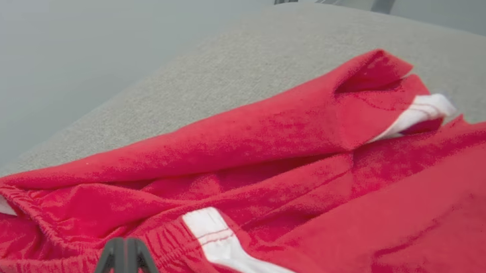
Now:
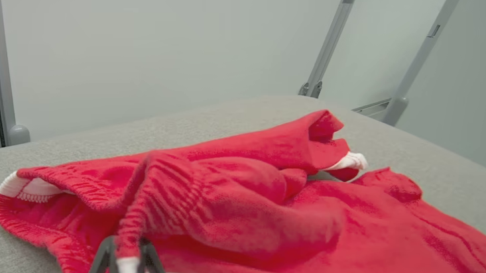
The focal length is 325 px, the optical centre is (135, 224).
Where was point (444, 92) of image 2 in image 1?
out of view
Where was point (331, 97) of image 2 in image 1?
out of view
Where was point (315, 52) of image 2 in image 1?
out of view
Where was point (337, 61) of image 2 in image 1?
out of view
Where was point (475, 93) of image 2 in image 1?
out of view
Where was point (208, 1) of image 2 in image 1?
out of view
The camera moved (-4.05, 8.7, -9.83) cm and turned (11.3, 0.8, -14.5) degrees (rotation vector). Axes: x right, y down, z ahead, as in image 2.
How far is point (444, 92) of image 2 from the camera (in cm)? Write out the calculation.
Match in image 1: out of view, so can't triangulate
Depth by eye ≈ 88.1 cm
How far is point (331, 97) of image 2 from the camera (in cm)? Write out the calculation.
Match in image 1: out of view, so can't triangulate
Depth by eye ≈ 114.9 cm
